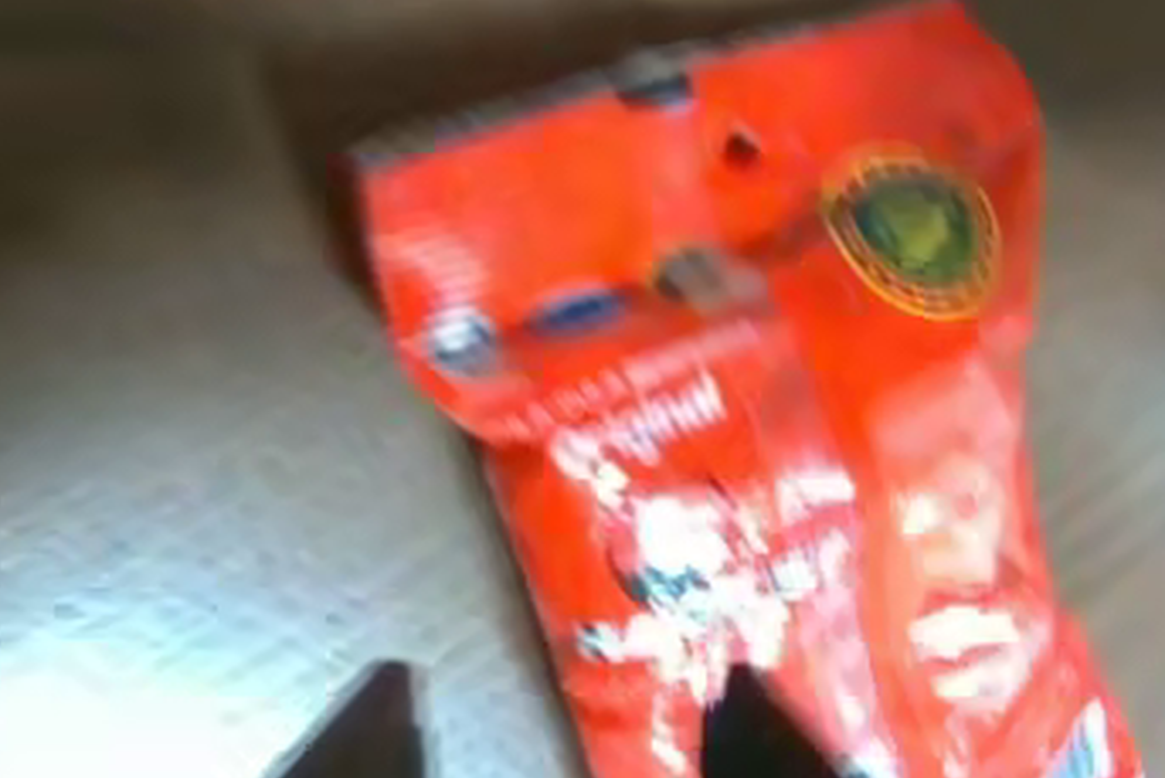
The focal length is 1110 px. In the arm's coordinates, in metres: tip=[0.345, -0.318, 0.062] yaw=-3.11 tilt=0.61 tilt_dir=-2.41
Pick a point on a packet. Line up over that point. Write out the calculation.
Packet: at (816, 467)
Going straight down, the gripper lands at: (312, 534)
Gap right in the picture ≈ 0.058 m
Gap up in the picture ≈ 0.012 m
Picture right, in the arm's axes = (cos(yaw), sin(yaw)) = (cos(-3.11), sin(-3.11)) = (-1.000, -0.032)
Picture up, in the arm's axes = (-sin(yaw), cos(yaw)) = (0.032, -1.000)
Move = gap right · picture right + gap up · picture up = 0.058 · (-1.000, -0.032) + 0.012 · (0.032, -1.000) = (-0.058, -0.014) m
New position = tip + move = (0.345, -0.318) + (-0.058, -0.014) = (0.287, -0.332) m
Length of the move = √((-0.058)² + (-0.014)²) = 0.060 m
Lined up to begin with (within 0.02 m)? 0.060 ≥ 0.02, so no
